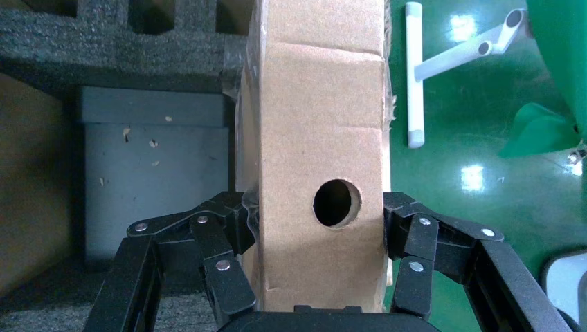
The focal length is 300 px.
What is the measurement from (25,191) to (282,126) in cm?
33.7

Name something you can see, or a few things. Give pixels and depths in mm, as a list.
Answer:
- box [319, 124]: 119 mm

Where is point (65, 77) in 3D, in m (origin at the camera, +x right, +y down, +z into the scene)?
(-0.230, -0.092, 0.299)

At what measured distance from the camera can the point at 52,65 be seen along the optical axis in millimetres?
266

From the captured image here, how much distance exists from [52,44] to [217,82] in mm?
143

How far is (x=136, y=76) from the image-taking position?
0.986 ft

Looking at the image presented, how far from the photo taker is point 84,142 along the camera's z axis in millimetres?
347

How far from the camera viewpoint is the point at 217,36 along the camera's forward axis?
0.965 ft

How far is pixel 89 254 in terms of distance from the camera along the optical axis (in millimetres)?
356

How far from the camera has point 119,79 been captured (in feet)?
1.014

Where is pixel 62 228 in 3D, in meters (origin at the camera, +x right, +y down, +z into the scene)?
(-0.268, 0.068, 0.344)

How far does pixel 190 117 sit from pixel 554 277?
4.923ft

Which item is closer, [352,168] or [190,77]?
[352,168]

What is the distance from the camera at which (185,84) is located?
33.0 cm

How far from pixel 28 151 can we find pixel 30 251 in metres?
0.105

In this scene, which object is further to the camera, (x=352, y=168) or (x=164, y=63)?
(x=164, y=63)

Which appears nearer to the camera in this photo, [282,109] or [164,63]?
[282,109]

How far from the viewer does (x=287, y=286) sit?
116mm
